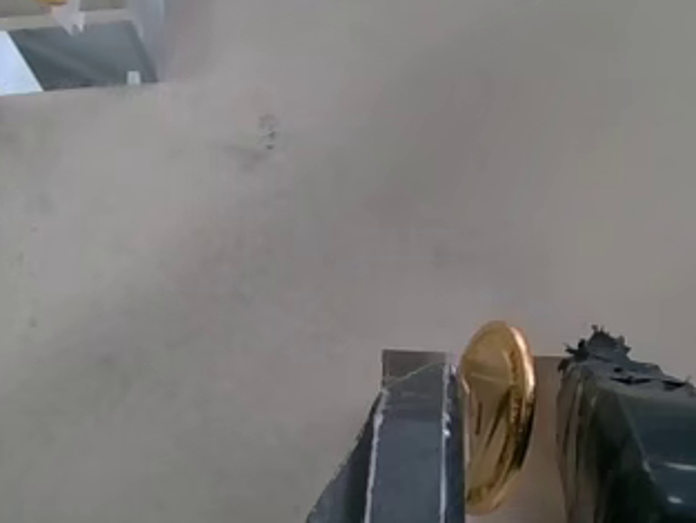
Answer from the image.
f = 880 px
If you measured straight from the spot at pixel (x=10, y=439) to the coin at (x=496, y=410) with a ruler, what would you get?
8.3 centimeters
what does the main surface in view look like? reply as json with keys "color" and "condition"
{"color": "grey", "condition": "mostly bare with some faint smudges"}
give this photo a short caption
shiny gold disc by gripper fingers
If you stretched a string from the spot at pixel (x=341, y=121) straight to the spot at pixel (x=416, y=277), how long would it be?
3.6 centimeters
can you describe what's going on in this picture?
a shiny gold disc, like a coin, stands on edge between two dark gripper fingers, and the tip of the right one looks torn and ragged. behind them is a mostly bare, smudged grey surface. in the top left corner there's part of something pale and grey, partly cut off.
